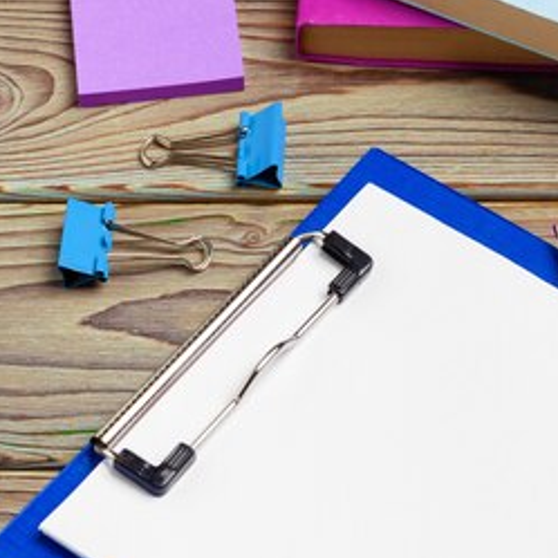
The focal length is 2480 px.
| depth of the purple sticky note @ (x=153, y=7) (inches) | 30.4 |
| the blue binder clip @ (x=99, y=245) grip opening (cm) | 2.2 |
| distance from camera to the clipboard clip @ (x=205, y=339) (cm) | 69.8 |
